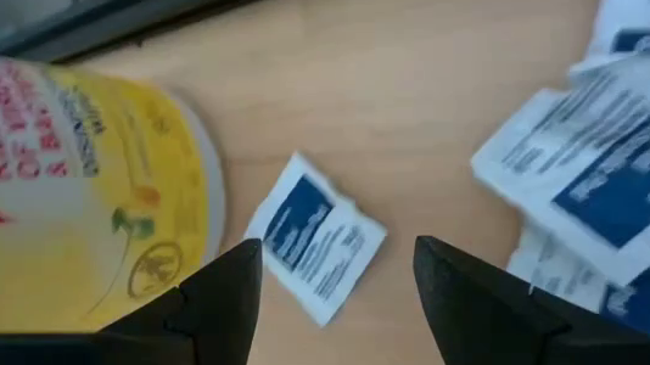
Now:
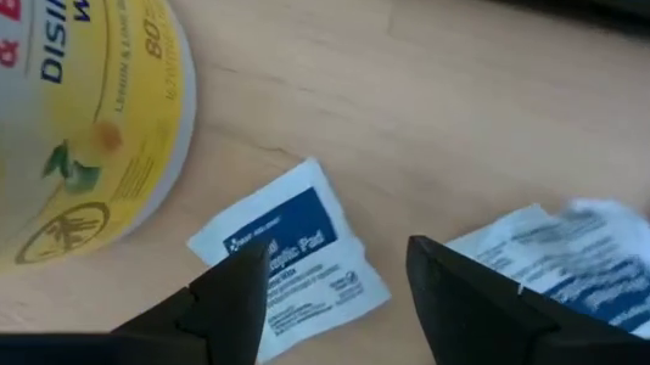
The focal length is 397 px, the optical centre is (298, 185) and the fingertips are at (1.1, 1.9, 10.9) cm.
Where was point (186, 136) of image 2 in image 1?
[217, 176]
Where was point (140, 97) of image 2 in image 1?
[163, 162]
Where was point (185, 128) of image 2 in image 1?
[212, 170]
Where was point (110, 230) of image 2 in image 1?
[189, 260]
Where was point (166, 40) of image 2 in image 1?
[171, 119]
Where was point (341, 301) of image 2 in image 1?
[354, 252]
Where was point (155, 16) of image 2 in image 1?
[158, 108]
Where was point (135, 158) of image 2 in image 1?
[179, 203]
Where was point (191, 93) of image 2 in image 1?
[207, 144]
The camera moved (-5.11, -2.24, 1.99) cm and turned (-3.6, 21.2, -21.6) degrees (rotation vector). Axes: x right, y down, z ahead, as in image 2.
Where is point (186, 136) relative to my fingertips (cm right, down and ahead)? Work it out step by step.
Same point in image 1: (217, 176)
Lens distortion: small
Corrected for the turn = (217, 176) rotated by (3.6, -21.2, 21.6) degrees = (62, 83)
Shift in x = 62 − 186 = -124 px
Pixels from centre = 62 − 298 = -236 px
Depth = (focal length × move right − pixels from centre × move ahead) / shift = (397 × (-5.11) − (-236) × 1.99) / (-124) = (-2028.67 − (-469.64)) / (-124) = -1559.03 / (-124) = 12.6 cm
Right of the camera = (x − centre x) × depth / focal length = (186 − 298) × 12.6 / 397 = -3.6 cm
Down from the camera = (y − centre y) × depth / focal length = (136 − 185) × 12.6 / 397 = -1.6 cm
From the fingertips = (right, down, depth) − fingertips = (-3.6, -1.6, 12.6) − (1.1, 1.9, 10.9) = (-4.7, -3.5, 1.7) cm
Between the fingers? no
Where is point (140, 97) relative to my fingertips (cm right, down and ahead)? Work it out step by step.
Same point in image 1: (163, 162)
Lens distortion: small
Corrected for the turn = (163, 162) rotated by (3.6, -21.2, 21.6) degrees = (-3, 37)
Shift in x = -3 − 140 = -143 px
Pixels from centre = -3 − 298 = -301 px
Depth = (focal length × move right − pixels from centre × move ahead) / shift = (397 × (-5.11) − (-301) × 1.99) / (-143) = (-2028.67 − (-598.99)) / (-143) = -1429.68 / (-143) = 10.0 cm
Right of the camera = (x − centre x) × depth / focal length = (140 − 298) × 10.0 / 397 = -4.0 cm
Down from the camera = (y − centre y) × depth / focal length = (97 − 185) × 10.0 / 397 = -2.2 cm
From the fingertips = (right, down, depth) − fingertips = (-4.0, -2.2, 10.0) − (1.1, 1.9, 10.9) = (-5.1, -4.1, -0.9) cm
Between the fingers? no
